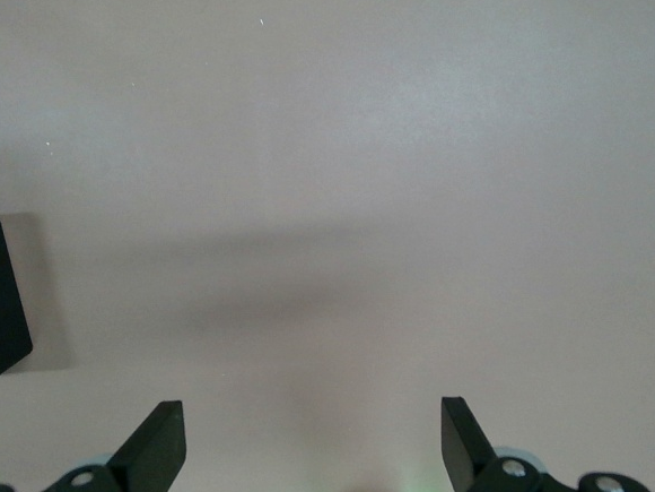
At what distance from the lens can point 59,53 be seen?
2.015ft

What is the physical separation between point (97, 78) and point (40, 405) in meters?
0.537

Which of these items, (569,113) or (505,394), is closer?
(569,113)

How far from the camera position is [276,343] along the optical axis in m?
0.669

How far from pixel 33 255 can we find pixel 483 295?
0.682 meters

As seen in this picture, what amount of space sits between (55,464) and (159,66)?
682 millimetres

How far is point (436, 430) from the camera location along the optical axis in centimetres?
67.0

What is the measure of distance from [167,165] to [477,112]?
17.09 inches

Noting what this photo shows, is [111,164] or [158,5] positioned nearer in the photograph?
[158,5]

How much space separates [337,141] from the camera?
597mm

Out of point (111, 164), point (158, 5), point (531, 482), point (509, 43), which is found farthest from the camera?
point (111, 164)

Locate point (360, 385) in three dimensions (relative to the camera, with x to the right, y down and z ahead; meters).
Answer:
(0.051, 0.213, 0.668)

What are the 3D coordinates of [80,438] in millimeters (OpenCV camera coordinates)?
(-415, 323, 743)

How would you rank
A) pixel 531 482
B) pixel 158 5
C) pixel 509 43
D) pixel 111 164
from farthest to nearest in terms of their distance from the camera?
pixel 111 164, pixel 158 5, pixel 509 43, pixel 531 482

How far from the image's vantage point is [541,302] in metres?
0.612

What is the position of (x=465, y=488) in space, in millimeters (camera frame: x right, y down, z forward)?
(39, 68, 120)

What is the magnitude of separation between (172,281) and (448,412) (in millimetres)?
590

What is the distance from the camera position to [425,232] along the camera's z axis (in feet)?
2.000

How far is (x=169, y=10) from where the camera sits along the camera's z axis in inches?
23.09

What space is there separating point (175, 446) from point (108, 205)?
58.9 cm

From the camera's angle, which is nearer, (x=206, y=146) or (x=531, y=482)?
(x=531, y=482)

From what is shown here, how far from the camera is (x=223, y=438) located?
28.06 inches

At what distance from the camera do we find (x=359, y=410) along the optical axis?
677mm
